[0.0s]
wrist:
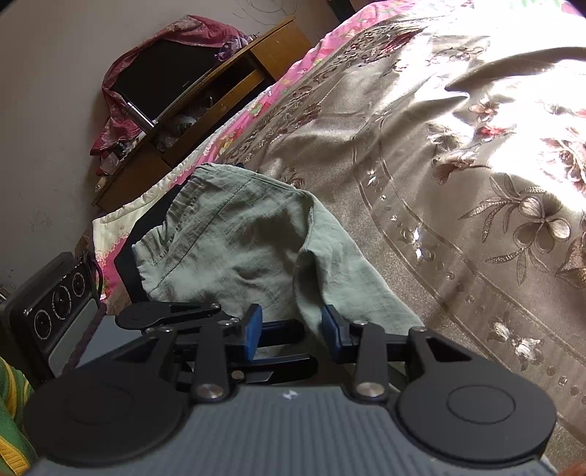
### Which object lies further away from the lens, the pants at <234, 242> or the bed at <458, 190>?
The pants

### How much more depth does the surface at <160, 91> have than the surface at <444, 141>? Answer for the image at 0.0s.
99.5 cm

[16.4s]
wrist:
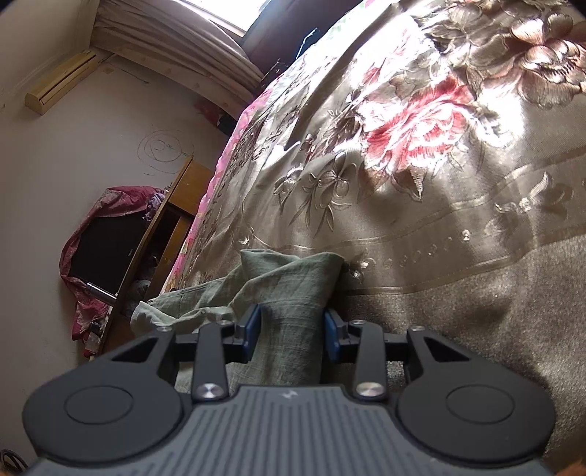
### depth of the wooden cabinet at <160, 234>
139.3 cm

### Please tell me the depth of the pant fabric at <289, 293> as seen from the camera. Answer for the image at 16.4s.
14.5 cm

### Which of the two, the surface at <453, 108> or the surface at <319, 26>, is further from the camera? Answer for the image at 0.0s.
The surface at <319, 26>

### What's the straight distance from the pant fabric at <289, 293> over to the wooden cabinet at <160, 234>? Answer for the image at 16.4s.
143.8 cm

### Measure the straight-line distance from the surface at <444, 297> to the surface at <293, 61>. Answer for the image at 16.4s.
205.8 cm

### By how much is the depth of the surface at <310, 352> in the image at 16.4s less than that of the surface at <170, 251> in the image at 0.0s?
20.4 cm

